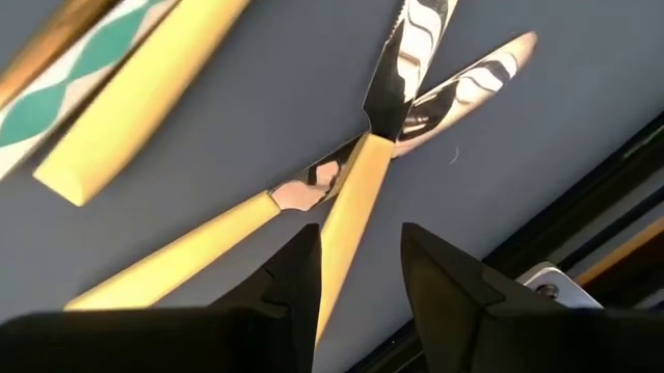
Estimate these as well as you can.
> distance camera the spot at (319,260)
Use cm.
8.6 cm
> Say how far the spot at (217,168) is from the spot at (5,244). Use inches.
4.1 in
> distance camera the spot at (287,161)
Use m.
0.133 m
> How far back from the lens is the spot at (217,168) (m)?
0.134 m
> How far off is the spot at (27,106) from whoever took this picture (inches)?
4.3 in
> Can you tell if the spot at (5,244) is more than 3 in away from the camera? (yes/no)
Yes
